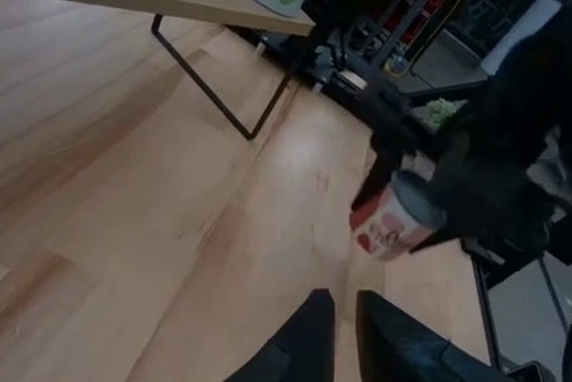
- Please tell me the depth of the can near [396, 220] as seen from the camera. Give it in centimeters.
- 34.1cm.
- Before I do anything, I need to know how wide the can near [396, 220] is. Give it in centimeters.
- 5.1cm.
